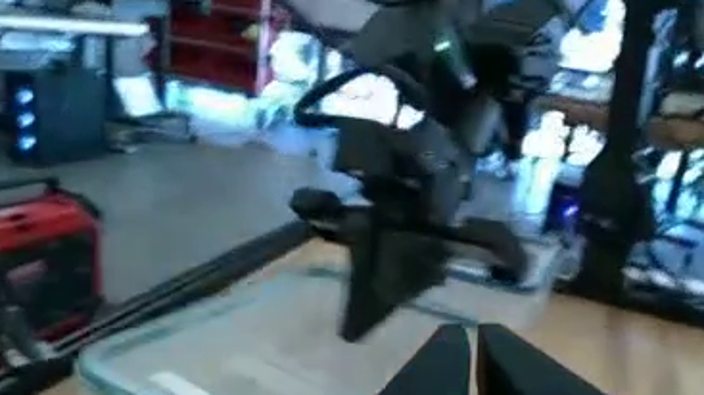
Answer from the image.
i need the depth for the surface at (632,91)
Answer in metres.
Approximately 0.642 metres
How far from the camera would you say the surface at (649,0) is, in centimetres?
Approximately 60.5 centimetres
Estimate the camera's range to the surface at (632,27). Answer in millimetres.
Approximately 628 millimetres
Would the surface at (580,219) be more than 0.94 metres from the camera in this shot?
No
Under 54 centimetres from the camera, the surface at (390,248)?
Yes
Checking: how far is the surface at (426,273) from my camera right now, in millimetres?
Approximately 408 millimetres
